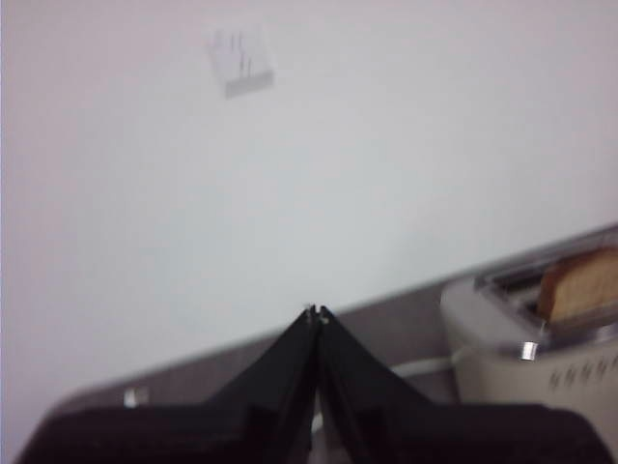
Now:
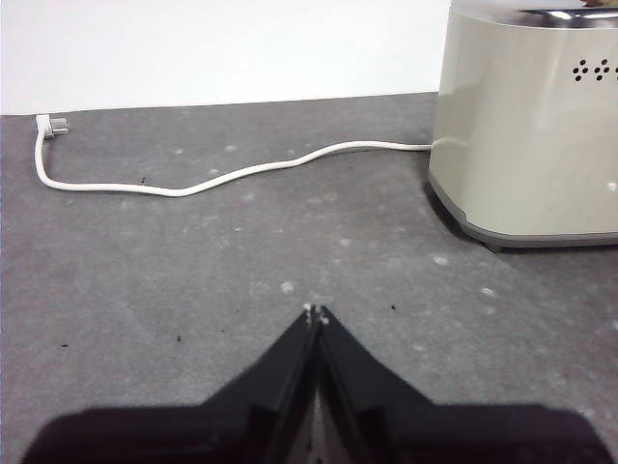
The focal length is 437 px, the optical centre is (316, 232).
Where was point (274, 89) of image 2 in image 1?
hidden
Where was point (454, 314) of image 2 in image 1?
out of view
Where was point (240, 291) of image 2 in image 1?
out of view
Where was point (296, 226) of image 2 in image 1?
out of view
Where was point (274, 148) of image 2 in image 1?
hidden
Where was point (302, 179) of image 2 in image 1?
hidden
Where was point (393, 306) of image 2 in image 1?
out of view
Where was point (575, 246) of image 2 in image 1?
out of view
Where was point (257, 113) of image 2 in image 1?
hidden
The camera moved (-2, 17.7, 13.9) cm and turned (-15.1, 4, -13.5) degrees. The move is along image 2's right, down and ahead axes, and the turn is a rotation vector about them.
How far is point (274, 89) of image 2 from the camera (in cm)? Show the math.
Match in image 1: hidden, so can't triangulate
Estimated depth ≈ 74.1 cm
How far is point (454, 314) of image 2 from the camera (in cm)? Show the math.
Match in image 1: out of view, so can't triangulate
Estimated depth ≈ 29.8 cm
